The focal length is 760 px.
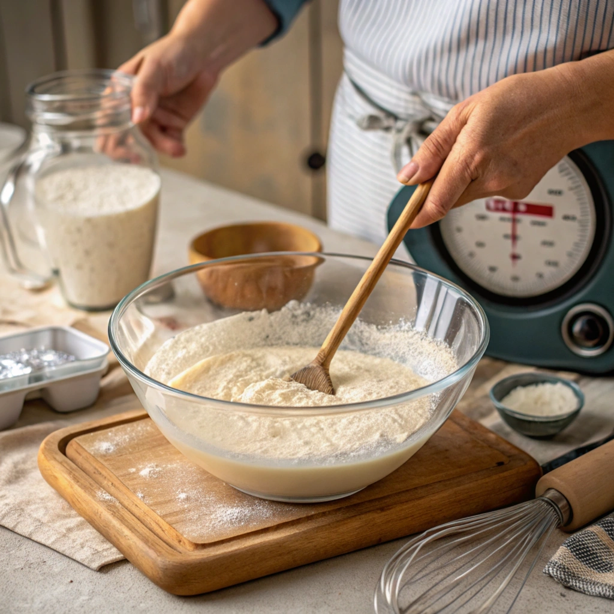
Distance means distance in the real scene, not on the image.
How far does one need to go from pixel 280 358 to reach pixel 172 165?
6.28 ft

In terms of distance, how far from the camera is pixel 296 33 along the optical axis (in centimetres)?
208

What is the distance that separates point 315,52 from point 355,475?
65.4 inches

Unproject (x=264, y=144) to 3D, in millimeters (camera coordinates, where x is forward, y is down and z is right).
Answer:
(2307, -490, -130)

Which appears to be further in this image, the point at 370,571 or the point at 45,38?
the point at 45,38

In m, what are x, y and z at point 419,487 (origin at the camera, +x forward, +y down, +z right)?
(0.69, 0.16, 0.10)

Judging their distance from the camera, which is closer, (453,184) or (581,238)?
(453,184)

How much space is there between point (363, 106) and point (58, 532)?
27.0 inches

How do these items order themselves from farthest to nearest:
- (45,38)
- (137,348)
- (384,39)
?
(45,38), (384,39), (137,348)

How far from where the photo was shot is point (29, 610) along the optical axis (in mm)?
586

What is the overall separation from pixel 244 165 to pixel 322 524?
1.88 metres

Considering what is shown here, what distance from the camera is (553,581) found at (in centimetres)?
62

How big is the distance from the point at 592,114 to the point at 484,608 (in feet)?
1.55

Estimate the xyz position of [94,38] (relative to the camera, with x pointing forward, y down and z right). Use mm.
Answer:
(2248, -791, -626)

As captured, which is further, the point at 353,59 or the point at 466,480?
the point at 353,59

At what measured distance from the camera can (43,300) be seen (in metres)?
1.12

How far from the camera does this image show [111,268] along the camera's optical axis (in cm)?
106

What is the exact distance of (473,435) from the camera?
77 centimetres

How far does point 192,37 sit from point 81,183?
0.27 metres

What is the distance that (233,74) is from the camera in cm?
229

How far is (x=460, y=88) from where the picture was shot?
2.94 ft

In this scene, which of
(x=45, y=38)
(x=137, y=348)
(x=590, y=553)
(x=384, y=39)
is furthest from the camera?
(x=45, y=38)

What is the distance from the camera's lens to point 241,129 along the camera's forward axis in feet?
7.71
